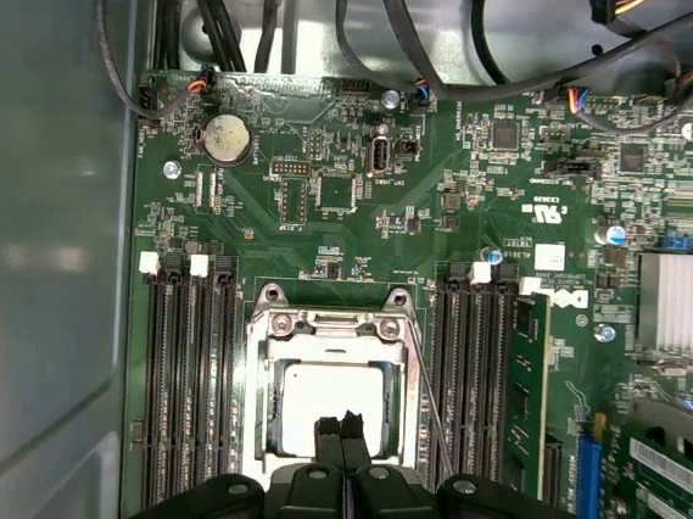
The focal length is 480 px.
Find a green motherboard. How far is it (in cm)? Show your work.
Position in the image: (320, 189)
Edges: (130, 295), (636, 295)
Span in the image = 636 - 130 = 506 px
Physical span ≈ 22.4 cm
Distance = focal length × physical span / span in the image = 480 × 22.4 / 506 = 21.2 cm
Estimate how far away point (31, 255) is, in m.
0.14
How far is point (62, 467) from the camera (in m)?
0.16
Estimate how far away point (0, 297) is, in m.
0.12
